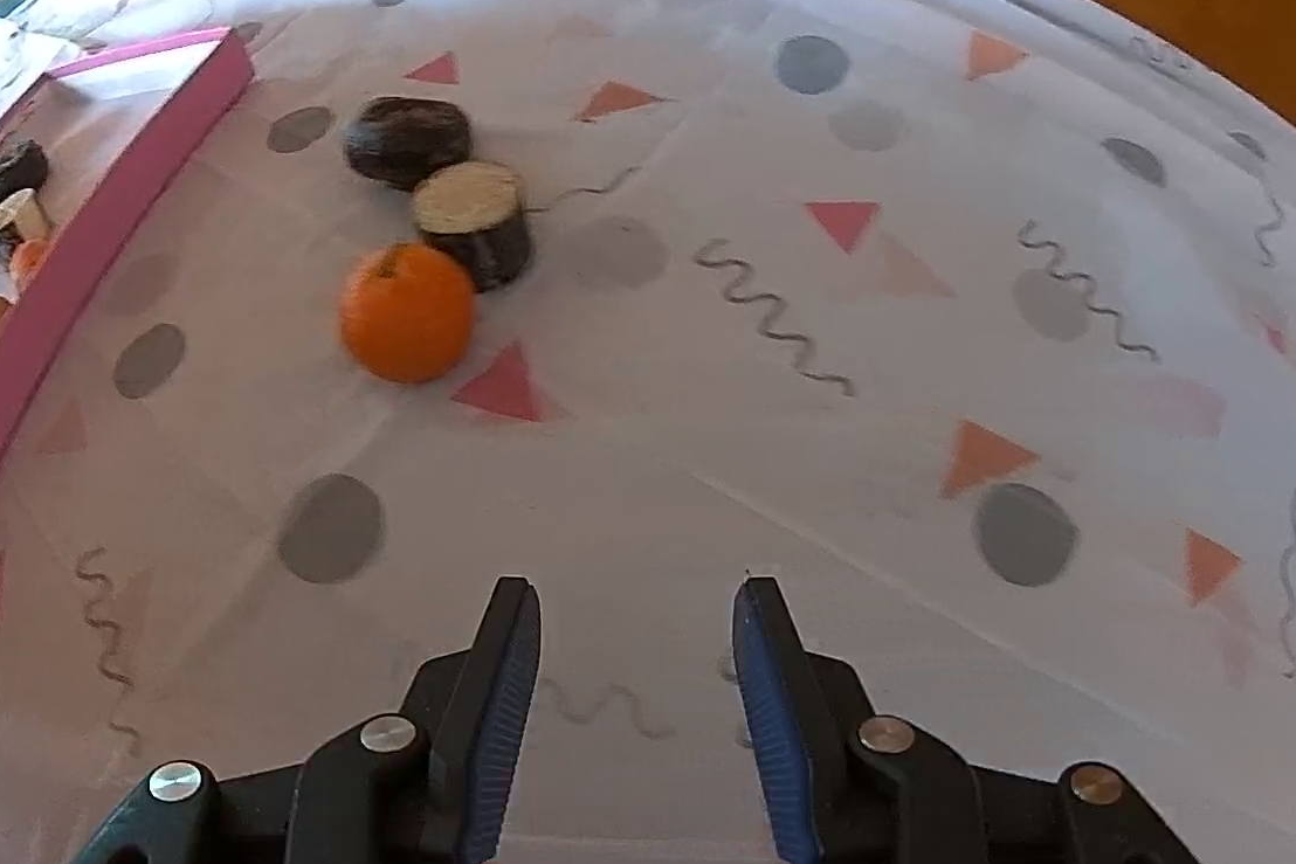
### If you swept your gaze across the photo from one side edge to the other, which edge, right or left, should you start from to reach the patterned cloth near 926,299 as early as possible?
right

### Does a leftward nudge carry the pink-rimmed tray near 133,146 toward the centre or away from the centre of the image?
away from the centre

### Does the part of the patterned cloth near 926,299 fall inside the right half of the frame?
yes

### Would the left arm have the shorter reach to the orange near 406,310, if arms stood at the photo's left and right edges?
yes

